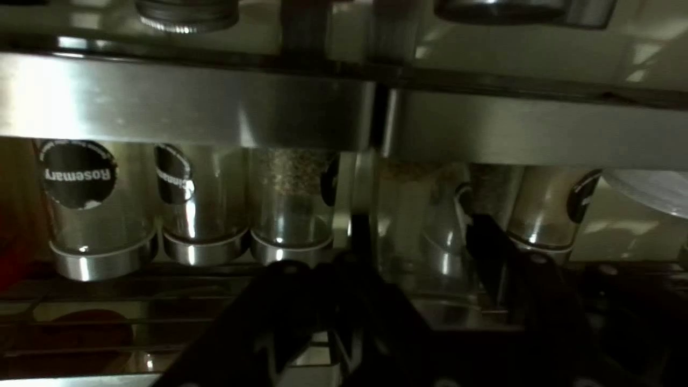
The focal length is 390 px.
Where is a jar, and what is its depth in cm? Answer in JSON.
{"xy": [199, 170], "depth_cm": 17.6}
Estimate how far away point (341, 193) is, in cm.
23.5
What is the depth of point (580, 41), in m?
0.221
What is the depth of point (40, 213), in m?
0.213
